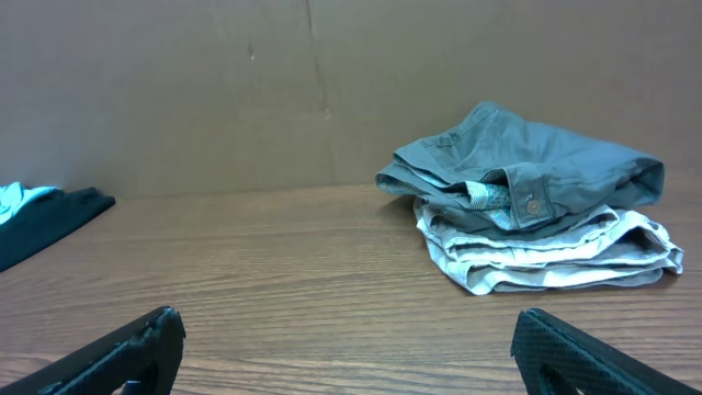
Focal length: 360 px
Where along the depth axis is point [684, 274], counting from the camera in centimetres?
~35.1cm

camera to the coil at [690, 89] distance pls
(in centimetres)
Not visible

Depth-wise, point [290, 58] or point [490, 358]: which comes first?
Point [490, 358]

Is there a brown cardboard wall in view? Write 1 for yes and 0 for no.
1

